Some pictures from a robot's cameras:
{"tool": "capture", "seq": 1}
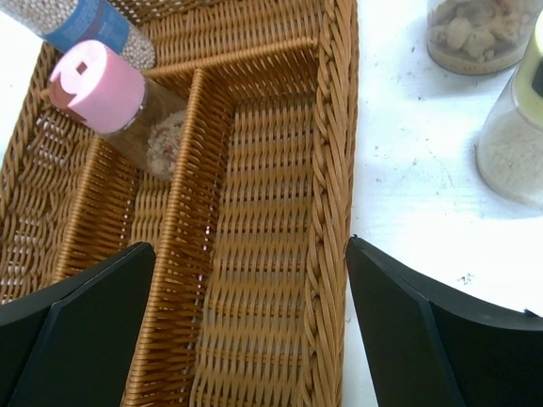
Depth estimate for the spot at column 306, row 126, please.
around 0.267 meters

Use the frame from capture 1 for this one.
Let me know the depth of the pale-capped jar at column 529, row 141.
around 0.161 meters

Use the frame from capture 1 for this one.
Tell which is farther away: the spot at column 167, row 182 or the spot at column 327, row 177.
the spot at column 167, row 182

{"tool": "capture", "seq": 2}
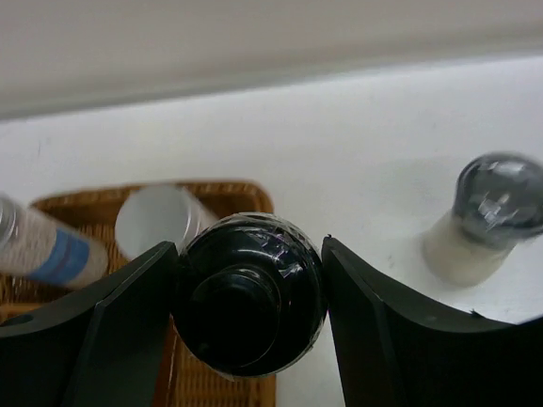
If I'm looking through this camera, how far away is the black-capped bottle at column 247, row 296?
around 0.114 meters

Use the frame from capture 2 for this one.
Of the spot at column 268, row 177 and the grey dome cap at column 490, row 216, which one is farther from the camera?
the spot at column 268, row 177

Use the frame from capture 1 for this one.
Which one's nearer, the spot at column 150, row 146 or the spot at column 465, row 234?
the spot at column 465, row 234

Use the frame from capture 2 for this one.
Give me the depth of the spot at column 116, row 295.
around 0.088 meters

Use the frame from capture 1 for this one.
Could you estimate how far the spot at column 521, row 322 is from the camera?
around 0.065 meters

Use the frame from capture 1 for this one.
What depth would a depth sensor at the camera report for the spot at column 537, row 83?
around 0.134 meters

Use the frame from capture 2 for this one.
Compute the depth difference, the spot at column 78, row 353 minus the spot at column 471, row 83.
around -0.376 meters

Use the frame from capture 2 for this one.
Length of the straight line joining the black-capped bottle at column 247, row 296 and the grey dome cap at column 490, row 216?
around 0.200 meters

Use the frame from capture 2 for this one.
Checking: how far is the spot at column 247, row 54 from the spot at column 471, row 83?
around 0.274 meters

